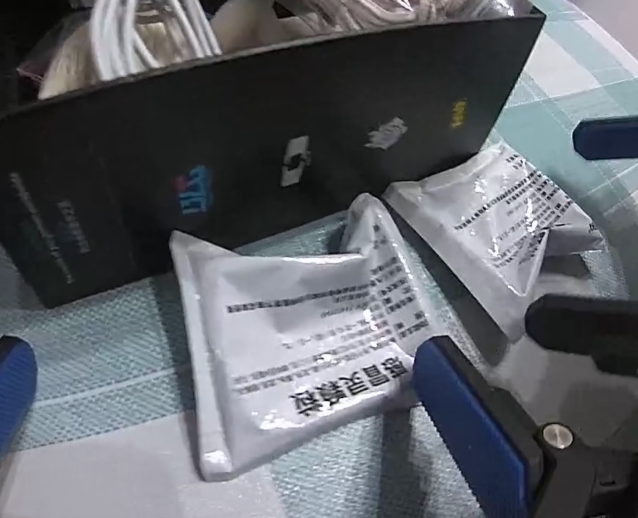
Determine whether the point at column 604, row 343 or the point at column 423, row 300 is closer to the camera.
The point at column 604, row 343.
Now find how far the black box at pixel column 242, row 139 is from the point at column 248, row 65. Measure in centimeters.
2.1 centimeters.
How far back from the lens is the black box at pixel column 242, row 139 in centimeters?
10.3 centimeters.
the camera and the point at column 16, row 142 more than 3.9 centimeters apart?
Yep.
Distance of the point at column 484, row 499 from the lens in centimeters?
7.8 centimeters.
